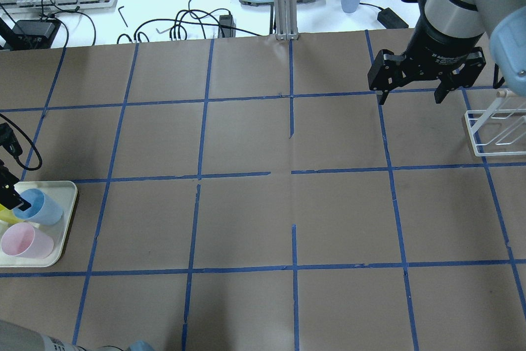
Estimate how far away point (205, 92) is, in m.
1.003
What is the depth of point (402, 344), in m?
0.708
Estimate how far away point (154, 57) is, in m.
1.080
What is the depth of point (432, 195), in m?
0.834
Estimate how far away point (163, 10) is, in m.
1.279
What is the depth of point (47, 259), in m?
0.821
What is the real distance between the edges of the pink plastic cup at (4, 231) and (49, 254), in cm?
10.7
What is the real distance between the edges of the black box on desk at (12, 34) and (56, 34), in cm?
13.7
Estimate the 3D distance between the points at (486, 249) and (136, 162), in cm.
88.6
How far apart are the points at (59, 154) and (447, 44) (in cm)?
97.9
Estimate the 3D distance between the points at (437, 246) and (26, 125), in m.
1.154
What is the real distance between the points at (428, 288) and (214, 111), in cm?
70.7
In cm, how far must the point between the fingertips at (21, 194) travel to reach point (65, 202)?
9.3
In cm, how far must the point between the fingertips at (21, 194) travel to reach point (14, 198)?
9.7
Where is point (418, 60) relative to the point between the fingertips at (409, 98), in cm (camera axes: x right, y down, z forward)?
-3.2, -2.0, -12.1
